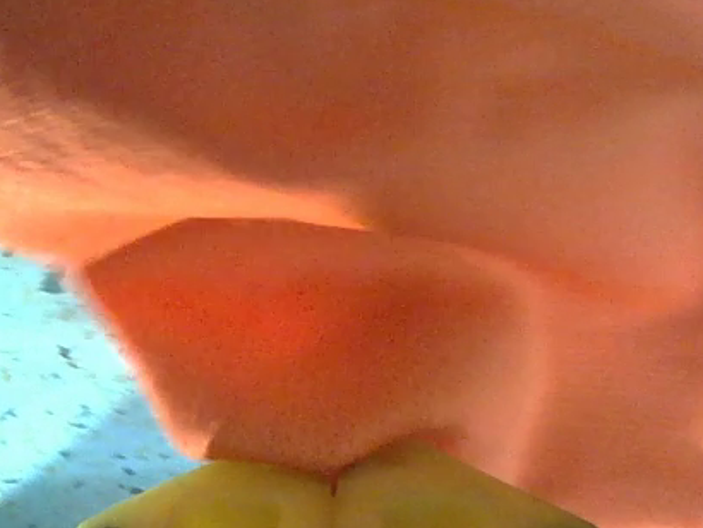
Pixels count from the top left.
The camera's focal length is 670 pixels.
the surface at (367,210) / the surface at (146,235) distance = 2.7 cm
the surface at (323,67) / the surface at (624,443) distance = 10.0 cm
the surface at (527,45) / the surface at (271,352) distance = 4.9 cm
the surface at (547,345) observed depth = 10.9 cm
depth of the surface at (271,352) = 8.4 cm
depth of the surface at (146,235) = 8.1 cm
